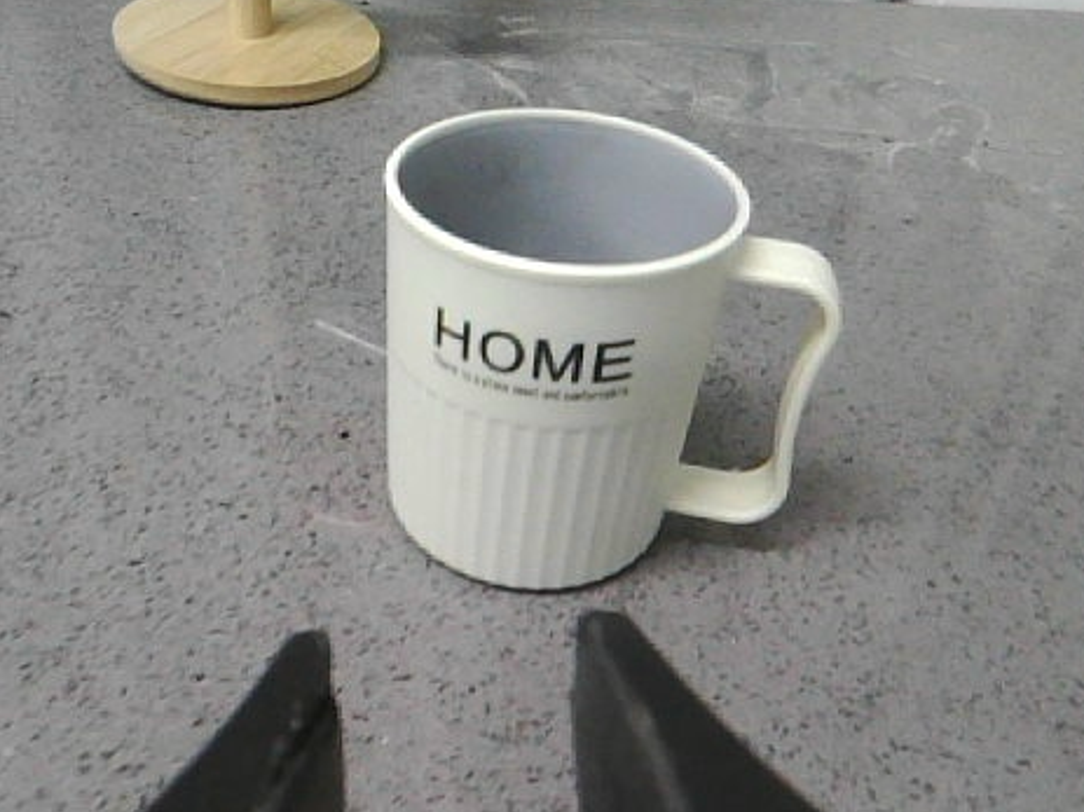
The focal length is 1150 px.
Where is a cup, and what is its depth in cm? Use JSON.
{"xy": [567, 244], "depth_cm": 31.8}
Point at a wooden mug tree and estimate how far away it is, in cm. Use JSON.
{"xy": [239, 43], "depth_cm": 54.1}
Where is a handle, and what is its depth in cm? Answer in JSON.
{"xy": [717, 494], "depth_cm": 30.9}
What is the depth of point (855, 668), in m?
0.281
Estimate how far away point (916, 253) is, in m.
0.448
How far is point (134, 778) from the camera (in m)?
0.244
